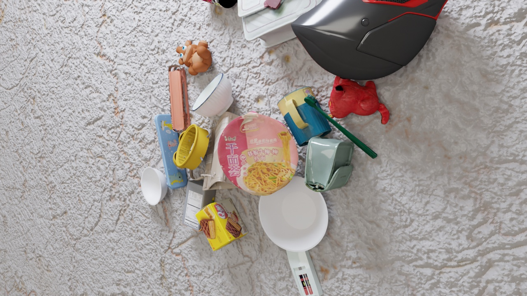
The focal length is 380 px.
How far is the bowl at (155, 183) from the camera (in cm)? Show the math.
Opposite edges: (153, 168), (153, 205)
Actual span ≈ 10.8 cm
Span in the image = 205 − 168 = 37 px
Distance from the camera = focal length × actual span ÷ span in the image = 380 × 10.8 ÷ 37 = 110.9 cm
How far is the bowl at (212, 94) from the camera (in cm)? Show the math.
Opposite edges: (226, 76), (196, 113)
Actual span ≈ 11.9 cm
Span in the image = √((226 − 196)² + (113 − 76)²) = 48 px
Distance from the camera = focal length × actual span ÷ span in the image = 380 × 11.9 ÷ 48 = 94.2 cm
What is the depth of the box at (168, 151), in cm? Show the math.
Opposite edges: (164, 114), (179, 188)
Actual span ≈ 20.9 cm
Span in the image = √((179 − 164)² + (188 − 114)²) = 76 px
Distance from the camera = focal length × actual span ÷ span in the image = 380 × 20.9 ÷ 76 = 104.5 cm
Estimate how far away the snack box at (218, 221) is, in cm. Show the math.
Opposite edges: (210, 203), (230, 242)
Actual span ≈ 11.2 cm
Span in the image = √((230 − 210)² + (242 − 203)²) = 44 px
Distance from the camera = focal length × actual span ÷ span in the image = 380 × 11.2 ÷ 44 = 96.7 cm
